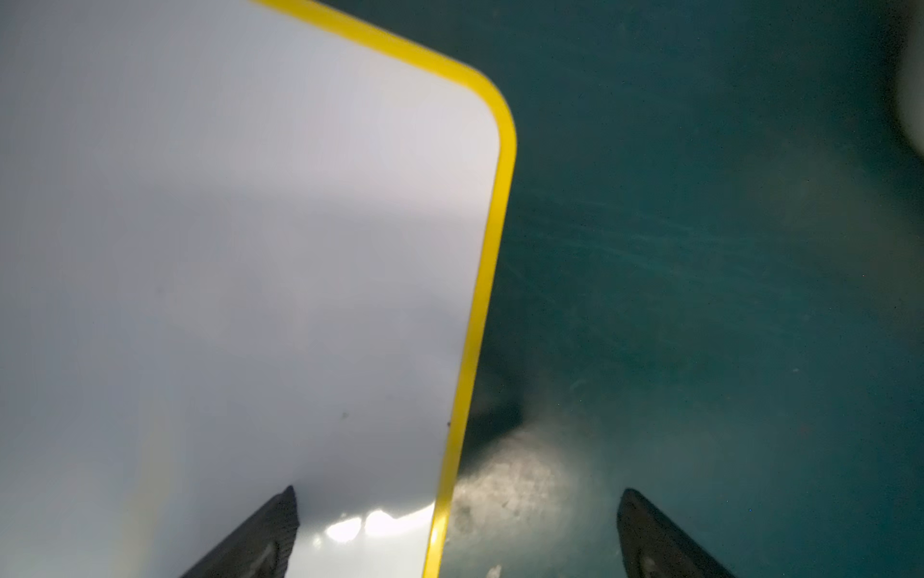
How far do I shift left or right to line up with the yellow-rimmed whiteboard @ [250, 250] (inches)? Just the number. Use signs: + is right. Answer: -2
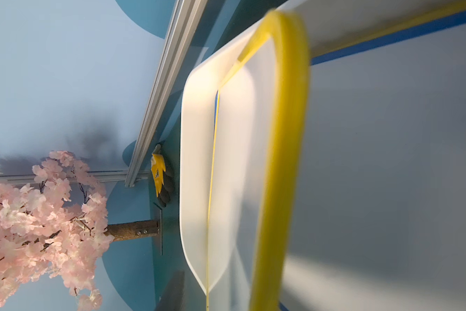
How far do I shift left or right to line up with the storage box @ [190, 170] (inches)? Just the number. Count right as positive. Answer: -1
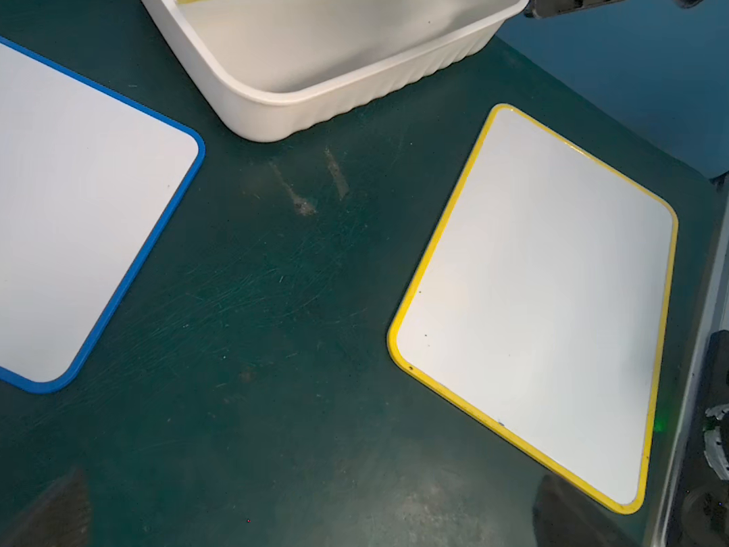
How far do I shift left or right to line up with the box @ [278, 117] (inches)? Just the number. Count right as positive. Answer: -1
